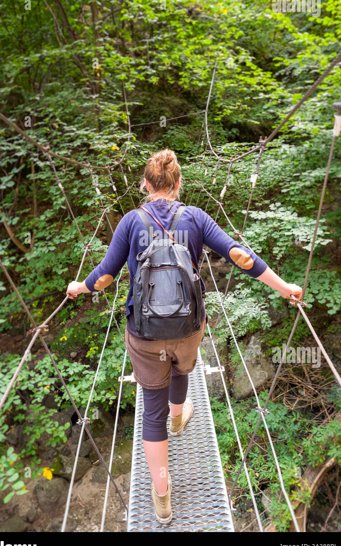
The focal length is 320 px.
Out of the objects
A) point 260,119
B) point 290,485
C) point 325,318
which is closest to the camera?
point 290,485

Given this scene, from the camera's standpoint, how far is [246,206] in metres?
2.58

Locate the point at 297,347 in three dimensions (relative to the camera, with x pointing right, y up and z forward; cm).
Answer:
(89, -52, 228)

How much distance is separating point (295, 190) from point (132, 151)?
1.20m

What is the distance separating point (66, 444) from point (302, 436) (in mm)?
1690

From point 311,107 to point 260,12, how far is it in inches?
67.0

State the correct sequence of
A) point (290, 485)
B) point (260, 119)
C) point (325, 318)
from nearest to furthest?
point (290, 485) → point (325, 318) → point (260, 119)

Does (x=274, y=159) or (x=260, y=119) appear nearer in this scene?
(x=274, y=159)

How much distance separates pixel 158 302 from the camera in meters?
0.65

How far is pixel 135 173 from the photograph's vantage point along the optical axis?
2.58 metres

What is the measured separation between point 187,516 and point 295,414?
1.57m

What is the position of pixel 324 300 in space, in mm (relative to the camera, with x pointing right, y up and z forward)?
(951, -165, 2011)

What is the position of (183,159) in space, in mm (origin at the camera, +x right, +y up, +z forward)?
(100, 915, 2529)

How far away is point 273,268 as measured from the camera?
2366 millimetres

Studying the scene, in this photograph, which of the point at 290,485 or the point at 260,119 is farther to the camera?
the point at 260,119

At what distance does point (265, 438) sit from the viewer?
87.8 inches

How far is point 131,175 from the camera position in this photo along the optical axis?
2.56 metres

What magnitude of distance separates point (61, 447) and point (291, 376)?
1797 millimetres

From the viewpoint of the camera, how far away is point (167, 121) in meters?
2.98

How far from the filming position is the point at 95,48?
235cm

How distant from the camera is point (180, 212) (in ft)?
2.32

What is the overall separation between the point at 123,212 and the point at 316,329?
5.49 feet

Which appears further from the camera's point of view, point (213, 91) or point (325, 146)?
point (213, 91)
